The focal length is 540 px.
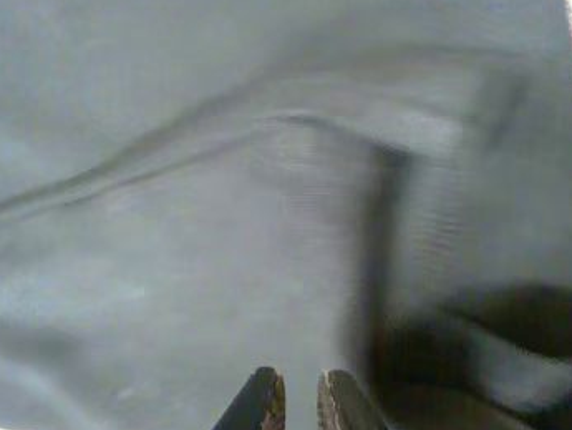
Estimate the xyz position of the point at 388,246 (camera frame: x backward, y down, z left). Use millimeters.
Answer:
(-156, 9, -30)

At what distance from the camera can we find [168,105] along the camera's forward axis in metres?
0.179

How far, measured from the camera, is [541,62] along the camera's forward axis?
0.127m

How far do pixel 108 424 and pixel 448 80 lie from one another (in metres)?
0.192

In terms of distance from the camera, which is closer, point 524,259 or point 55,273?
point 524,259

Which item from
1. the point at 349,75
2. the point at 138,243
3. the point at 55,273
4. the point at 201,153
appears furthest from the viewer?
the point at 55,273

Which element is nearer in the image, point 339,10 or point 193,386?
point 339,10

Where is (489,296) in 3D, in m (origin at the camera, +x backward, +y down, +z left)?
(-0.145, 0.022, -0.056)

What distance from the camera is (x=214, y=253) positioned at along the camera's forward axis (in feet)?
0.605

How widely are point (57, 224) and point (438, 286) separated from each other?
5.90 inches

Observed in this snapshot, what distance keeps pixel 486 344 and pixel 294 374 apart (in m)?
0.064

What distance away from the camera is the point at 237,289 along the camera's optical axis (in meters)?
0.184

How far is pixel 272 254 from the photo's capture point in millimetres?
174

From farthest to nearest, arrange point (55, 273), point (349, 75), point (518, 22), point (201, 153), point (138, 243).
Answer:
point (55, 273), point (138, 243), point (201, 153), point (349, 75), point (518, 22)

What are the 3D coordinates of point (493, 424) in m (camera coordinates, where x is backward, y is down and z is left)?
(-0.152, 0.059, -0.059)

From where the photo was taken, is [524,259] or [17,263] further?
[17,263]

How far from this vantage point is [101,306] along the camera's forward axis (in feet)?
0.706

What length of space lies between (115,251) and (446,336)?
0.124 m

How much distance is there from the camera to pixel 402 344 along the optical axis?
15.9cm

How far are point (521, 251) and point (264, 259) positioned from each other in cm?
7.8

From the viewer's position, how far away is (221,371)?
19.5 centimetres

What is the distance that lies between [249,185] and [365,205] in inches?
1.53

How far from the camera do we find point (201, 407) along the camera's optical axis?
20.3 centimetres
